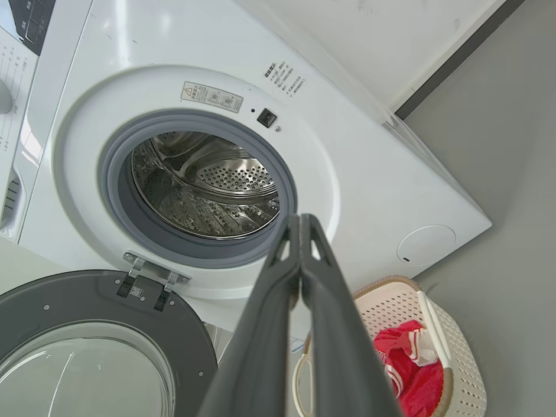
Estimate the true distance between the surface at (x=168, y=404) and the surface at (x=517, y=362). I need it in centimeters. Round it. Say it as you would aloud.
Sixty centimetres
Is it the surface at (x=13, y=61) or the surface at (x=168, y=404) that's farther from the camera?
The surface at (x=168, y=404)
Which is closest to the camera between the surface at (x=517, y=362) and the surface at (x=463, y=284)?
The surface at (x=517, y=362)
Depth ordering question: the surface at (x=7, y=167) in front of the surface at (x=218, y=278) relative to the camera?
Yes
